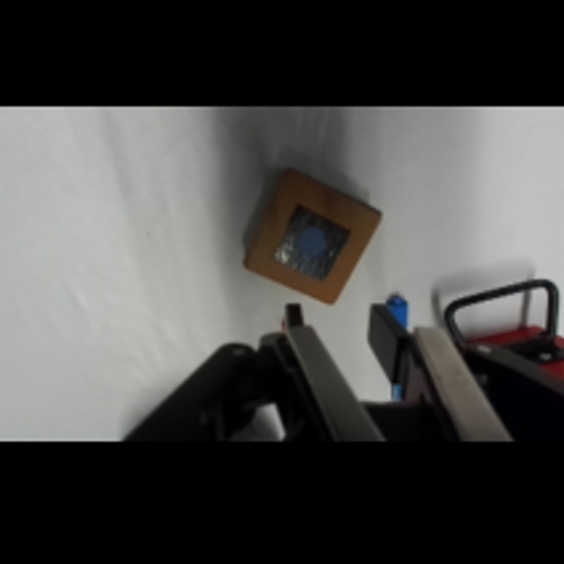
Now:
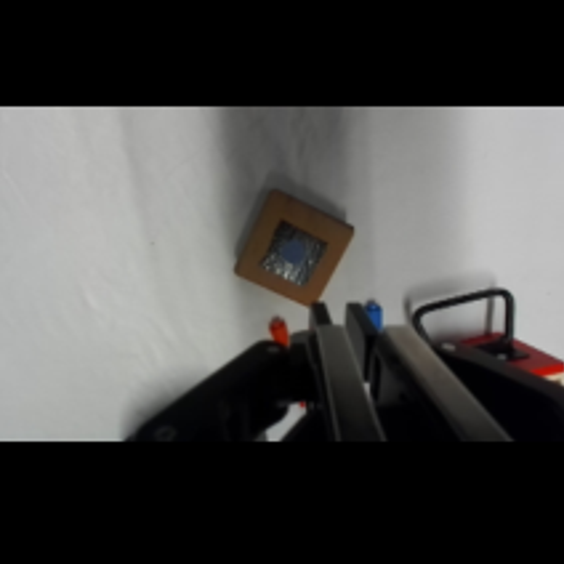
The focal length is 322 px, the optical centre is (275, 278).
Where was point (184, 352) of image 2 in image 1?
[188, 354]
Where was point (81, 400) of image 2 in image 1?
[75, 407]
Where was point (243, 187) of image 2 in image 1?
[251, 167]
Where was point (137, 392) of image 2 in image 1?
[136, 397]
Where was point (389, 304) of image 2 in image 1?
[416, 299]
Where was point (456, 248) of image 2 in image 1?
[492, 235]
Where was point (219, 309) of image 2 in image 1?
[226, 307]
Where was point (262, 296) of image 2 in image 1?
[273, 291]
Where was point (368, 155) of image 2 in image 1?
[396, 128]
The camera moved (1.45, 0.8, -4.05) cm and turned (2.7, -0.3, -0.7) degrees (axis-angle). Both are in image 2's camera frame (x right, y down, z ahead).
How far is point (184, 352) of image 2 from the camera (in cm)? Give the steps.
Same point in image 1: (188, 354)
Lens distortion: small
Without the rotation = (188, 354) rotated by (-2.7, 0.3, 0.7) degrees = (188, 369)
Parallax in y = 369 − 352 = 17 px
Pixels from centre = 369 − 278 = 91 px
Depth = (focal length × move down − pixels from centre × move ahead) ÷ parallax = (322 × 0.8 − 91 × (-4.05)) ÷ 17 = (257.6 − (-368.55)) ÷ 17 = 626.15 ÷ 17 = 36.8 cm
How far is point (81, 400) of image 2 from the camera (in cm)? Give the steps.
Same point in image 1: (75, 407)
Lens distortion: small
Without the rotation = (75, 407) rotated by (-2.7, 0.3, 0.7) degrees = (72, 422)
Parallax in y = 422 − 400 = 22 px
Pixels from centre = 422 − 278 = 144 px
Depth = (focal length × move down − pixels from centre × move ahead) ÷ parallax = (322 × 0.8 − 144 × (-4.05)) ÷ 22 = (257.6 − (-583.2)) ÷ 22 = 840.8 ÷ 22 = 38.2 cm
